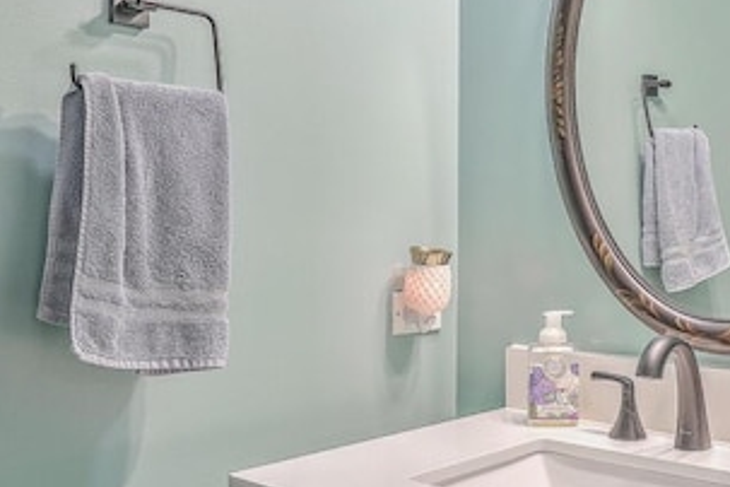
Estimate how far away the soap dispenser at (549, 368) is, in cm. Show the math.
Edge pixels: (554, 309), (551, 426)
Actual span ≈ 18.4 cm
Apparent span = √((554 − 551)² + (426 − 309)²) = 117 px
Focal length ≈ 1020 px
Distance = focal length × actual span / apparent span = 1020 × 18.4 / 117 = 160.4 cm
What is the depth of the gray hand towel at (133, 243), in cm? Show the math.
Edge pixels: (162, 85), (126, 373)
Actual span ≈ 37.1 cm
Apparent span = √((162 − 126)² + (373 − 85)²) = 290 px
Distance = focal length × actual span / apparent span = 1020 × 37.1 / 290 = 130.5 cm
